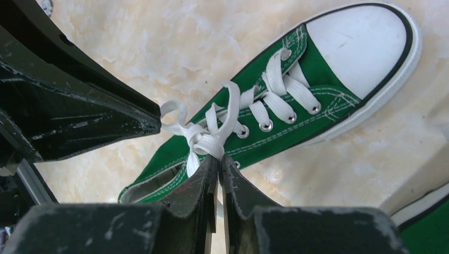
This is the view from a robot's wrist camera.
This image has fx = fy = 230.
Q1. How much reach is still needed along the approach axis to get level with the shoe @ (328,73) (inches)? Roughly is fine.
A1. 2

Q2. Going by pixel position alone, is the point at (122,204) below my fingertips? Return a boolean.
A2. True

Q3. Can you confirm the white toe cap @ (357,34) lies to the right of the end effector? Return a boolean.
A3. True

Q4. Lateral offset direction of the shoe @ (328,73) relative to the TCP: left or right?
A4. right

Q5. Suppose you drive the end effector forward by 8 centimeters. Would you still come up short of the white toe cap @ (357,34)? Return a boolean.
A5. False

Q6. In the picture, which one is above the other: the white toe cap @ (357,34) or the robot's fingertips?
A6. The white toe cap @ (357,34)

